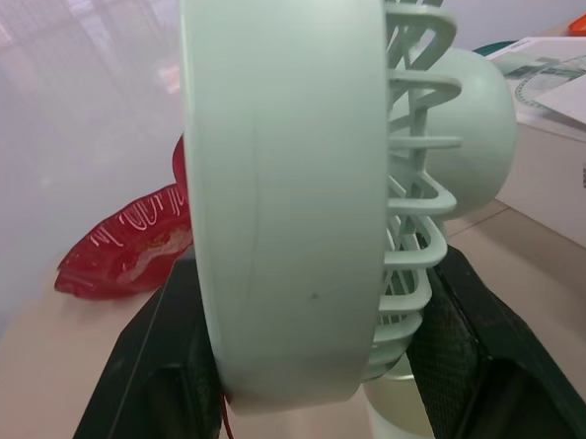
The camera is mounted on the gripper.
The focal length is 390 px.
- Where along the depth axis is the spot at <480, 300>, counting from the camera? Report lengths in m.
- 0.063m.
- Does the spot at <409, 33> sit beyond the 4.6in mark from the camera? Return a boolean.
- False
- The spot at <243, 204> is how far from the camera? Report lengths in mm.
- It's roughly 54mm from the lens.
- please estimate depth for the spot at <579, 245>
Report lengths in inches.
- Estimated at 10.6in.
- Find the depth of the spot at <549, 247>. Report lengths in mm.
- It's roughly 278mm from the lens.
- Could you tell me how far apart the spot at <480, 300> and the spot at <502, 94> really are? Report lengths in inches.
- Around 2.3in, point to point.
